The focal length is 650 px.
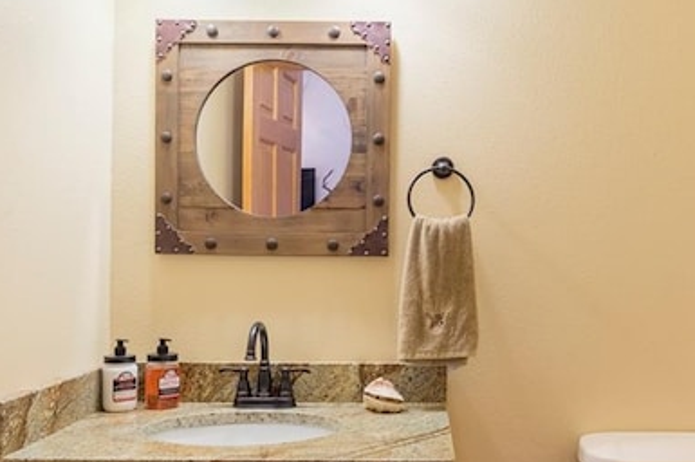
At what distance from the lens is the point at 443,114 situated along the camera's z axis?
1.62 meters

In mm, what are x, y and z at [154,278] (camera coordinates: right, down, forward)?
(-473, 121, 1677)

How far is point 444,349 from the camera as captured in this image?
144cm

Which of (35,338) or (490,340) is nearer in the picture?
(35,338)

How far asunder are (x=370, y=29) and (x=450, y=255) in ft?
1.96

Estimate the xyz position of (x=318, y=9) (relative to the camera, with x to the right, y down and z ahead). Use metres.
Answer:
(-0.07, -0.55, 1.67)

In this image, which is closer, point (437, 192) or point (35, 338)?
point (35, 338)

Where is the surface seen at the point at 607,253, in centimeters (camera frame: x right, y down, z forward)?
(64, 6, 155)

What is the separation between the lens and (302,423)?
1477 millimetres

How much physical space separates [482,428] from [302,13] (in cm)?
113

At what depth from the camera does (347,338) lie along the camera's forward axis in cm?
162

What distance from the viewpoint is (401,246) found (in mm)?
1611

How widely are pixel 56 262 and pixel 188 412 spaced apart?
0.43 metres

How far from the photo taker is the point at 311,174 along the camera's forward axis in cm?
164

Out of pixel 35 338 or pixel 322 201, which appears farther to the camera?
pixel 322 201

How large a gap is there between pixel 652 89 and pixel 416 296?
2.58ft

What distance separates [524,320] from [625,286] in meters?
0.26

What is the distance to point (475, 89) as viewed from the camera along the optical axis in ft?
5.28

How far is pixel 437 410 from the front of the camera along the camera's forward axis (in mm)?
1503

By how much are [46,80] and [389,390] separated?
0.96 meters

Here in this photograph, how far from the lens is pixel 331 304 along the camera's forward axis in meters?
1.63
